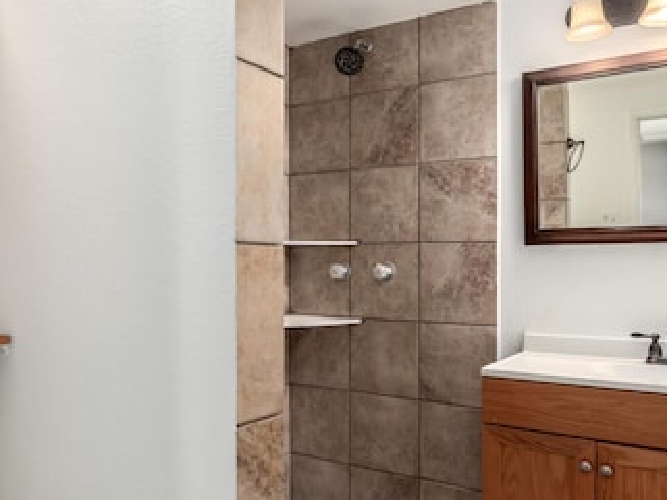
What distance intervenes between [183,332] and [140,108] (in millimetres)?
393

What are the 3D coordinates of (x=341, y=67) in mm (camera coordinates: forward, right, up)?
(2545, 27, 758)

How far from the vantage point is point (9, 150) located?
1251 mm

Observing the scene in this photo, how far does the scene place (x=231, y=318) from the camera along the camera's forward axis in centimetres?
99

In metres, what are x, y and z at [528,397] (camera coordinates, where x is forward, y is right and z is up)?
(1.79, 0.57, -0.43)

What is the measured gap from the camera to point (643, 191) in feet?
6.67

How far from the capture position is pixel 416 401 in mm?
2380

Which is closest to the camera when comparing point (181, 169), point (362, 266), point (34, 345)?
point (181, 169)

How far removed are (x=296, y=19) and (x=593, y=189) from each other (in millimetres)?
1305

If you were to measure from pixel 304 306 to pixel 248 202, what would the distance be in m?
1.68

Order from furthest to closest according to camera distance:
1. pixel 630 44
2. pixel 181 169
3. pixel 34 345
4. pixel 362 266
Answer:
pixel 362 266 > pixel 630 44 > pixel 34 345 > pixel 181 169

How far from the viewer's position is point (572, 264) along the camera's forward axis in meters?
2.16

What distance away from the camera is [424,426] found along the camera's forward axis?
236 centimetres

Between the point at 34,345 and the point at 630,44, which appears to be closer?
the point at 34,345

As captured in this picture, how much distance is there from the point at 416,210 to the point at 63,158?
4.94 ft

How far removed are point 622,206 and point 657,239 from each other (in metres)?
0.16

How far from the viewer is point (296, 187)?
269cm

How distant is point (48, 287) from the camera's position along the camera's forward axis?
1.17m

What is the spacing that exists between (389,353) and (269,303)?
1.46 m

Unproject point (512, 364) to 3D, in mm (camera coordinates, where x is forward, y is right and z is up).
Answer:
(1956, 566, -368)

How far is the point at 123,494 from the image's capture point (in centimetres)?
104

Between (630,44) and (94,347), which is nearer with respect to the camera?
(94,347)

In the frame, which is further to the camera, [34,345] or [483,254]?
[483,254]
